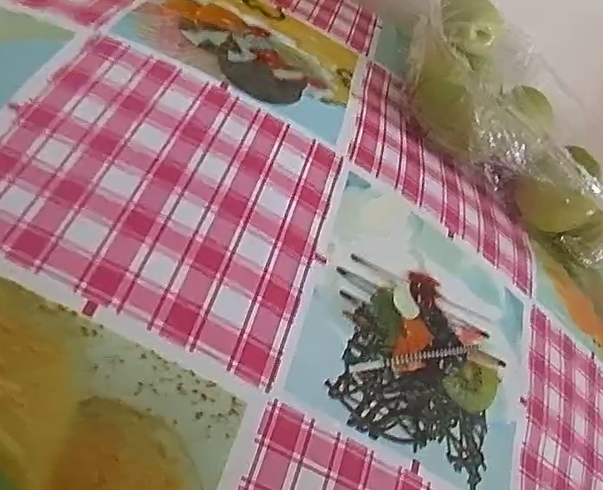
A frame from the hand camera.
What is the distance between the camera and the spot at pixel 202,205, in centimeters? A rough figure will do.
20 cm.
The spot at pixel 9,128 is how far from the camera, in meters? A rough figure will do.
0.18 m.
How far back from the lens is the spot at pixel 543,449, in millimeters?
231 mm.
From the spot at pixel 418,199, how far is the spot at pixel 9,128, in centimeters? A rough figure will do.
19 cm.
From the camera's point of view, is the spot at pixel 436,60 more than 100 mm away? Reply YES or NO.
YES.
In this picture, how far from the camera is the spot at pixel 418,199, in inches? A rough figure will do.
11 in.
